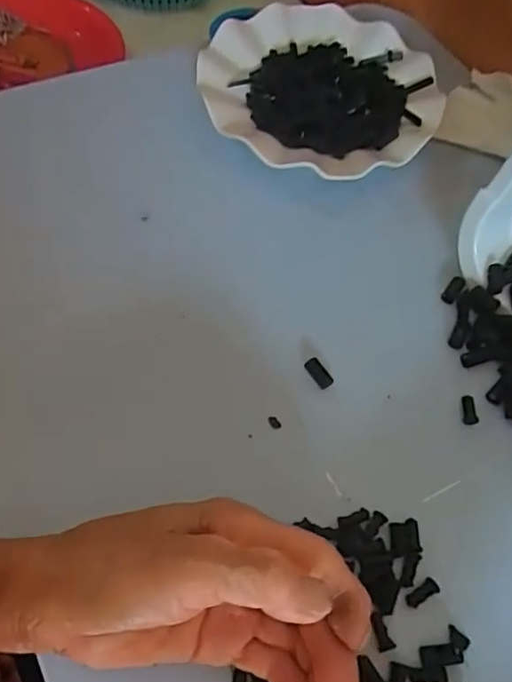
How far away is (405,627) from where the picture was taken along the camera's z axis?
0.871 ft

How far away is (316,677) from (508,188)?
27.1 centimetres

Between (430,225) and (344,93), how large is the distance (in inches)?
4.52

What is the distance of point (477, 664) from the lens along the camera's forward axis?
0.26 m

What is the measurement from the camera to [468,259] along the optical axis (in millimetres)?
359

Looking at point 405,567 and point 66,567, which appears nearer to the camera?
point 66,567

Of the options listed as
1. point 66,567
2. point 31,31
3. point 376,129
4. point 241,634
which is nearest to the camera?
point 66,567

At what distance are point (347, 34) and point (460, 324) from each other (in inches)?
10.14

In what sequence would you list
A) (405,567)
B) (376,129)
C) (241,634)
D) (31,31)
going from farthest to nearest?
1. (31,31)
2. (376,129)
3. (405,567)
4. (241,634)

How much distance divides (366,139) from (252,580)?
1.043ft

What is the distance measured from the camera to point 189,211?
0.48m

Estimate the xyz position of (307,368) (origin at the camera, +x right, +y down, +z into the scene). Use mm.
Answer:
(30, 16, 332)

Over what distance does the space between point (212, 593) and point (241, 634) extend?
0.05 m

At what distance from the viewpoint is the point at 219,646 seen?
0.778ft

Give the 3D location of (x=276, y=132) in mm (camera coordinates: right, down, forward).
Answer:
(14, -151, 414)

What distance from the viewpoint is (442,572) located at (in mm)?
280

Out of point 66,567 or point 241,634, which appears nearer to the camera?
point 66,567

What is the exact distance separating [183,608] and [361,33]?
43.9 centimetres

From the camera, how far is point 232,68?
17.66 inches

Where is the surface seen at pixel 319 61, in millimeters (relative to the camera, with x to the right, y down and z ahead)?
(47, -209, 428)

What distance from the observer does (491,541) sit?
293 millimetres

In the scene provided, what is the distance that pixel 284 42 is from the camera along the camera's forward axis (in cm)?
45.3
